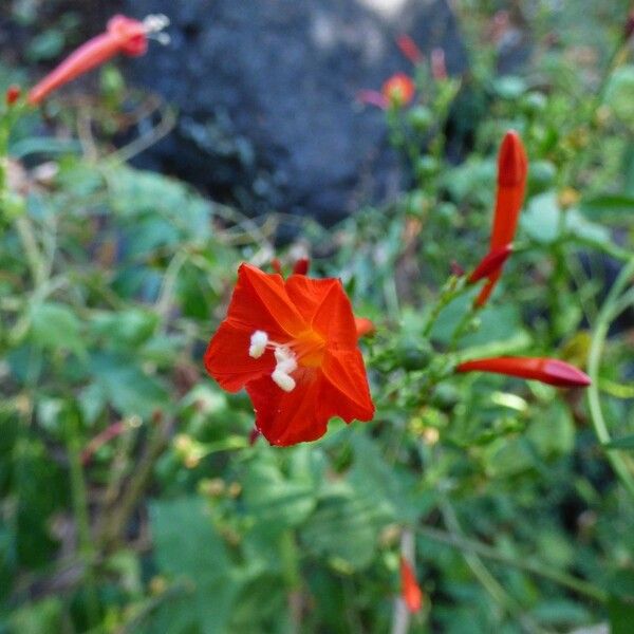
Check which of the flower petal located at (290, 409) and the green leaf located at (192, 569) is farther from the camera.
Answer: The green leaf
Check which of the elongated flower bud located at (507, 202) and the surface at (331, 532) is farther from the camera.
Answer: The surface at (331, 532)
Check which of the surface at (240, 341) and the surface at (142, 253) is farther from the camera.
Answer: The surface at (142, 253)
What distance is there between the elongated flower bud located at (507, 202) and the green leaf located at (192, 569), in mm?
Answer: Roughly 78 mm
How far does the surface at (183, 518) lie from the point of view of this shot, in mm?
Answer: Roughly 179 mm
